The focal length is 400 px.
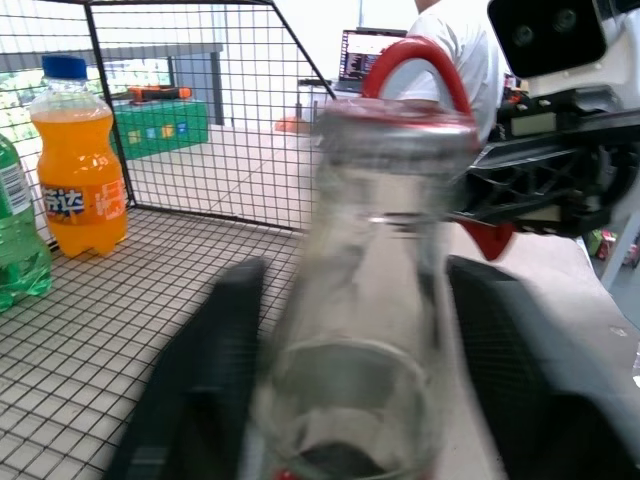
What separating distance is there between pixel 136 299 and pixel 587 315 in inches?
13.28

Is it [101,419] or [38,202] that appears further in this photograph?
[38,202]

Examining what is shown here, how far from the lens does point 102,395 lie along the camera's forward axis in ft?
0.705

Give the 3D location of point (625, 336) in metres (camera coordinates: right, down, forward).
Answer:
(0.211, 0.068, 0.271)

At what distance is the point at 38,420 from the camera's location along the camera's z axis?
199 millimetres

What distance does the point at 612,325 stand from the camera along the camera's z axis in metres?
0.280

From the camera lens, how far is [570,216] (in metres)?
0.151

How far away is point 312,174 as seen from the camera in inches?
3.74

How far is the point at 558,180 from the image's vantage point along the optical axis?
13.5 centimetres

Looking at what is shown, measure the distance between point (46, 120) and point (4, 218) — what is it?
83 mm

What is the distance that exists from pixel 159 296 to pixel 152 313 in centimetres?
2.0

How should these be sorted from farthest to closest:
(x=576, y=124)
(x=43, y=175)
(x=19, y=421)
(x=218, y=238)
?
(x=218, y=238)
(x=43, y=175)
(x=19, y=421)
(x=576, y=124)

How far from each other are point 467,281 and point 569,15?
129mm

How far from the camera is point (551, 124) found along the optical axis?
149 mm

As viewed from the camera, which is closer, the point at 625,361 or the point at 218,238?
the point at 625,361

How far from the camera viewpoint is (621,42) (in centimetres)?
15.0

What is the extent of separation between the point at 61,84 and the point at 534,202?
0.329 metres

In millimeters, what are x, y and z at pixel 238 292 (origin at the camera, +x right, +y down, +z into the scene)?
(-18, 12, 87)

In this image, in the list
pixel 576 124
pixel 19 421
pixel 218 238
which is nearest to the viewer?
pixel 576 124

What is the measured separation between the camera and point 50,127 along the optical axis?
0.948 ft

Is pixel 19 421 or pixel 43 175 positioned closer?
pixel 19 421

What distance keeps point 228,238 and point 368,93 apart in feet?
0.985

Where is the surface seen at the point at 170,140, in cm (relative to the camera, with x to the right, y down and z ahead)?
(-24.2, -15.8, 62.6)
